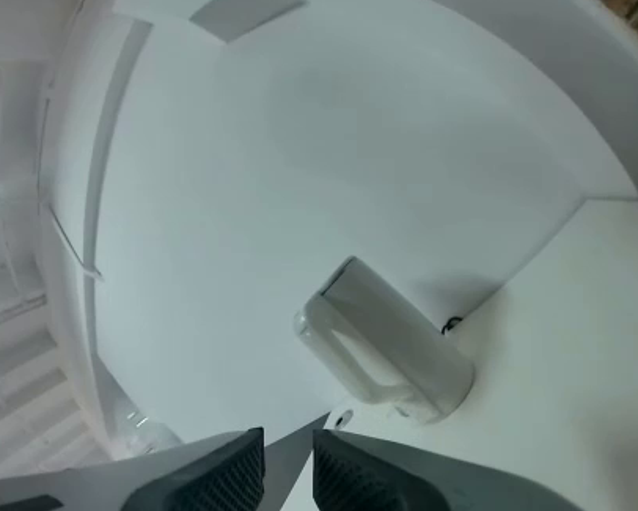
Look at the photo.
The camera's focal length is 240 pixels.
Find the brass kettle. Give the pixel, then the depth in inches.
There isn't a brass kettle in this view.

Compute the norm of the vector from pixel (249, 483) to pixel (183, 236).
30.0 in

